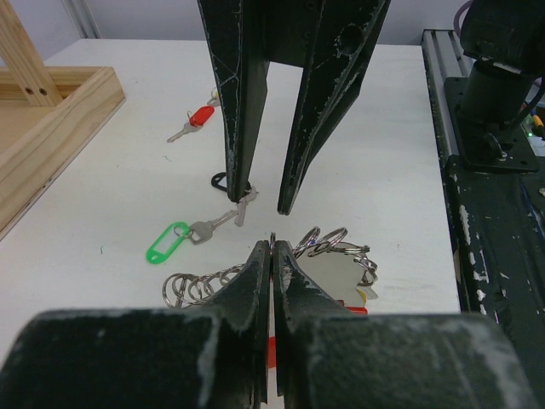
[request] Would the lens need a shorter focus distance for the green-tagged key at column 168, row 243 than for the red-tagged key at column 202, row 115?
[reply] yes
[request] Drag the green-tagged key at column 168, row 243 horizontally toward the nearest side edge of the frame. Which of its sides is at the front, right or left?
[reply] left
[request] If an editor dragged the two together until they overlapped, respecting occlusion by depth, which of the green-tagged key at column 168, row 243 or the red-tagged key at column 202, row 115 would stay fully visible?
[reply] the green-tagged key
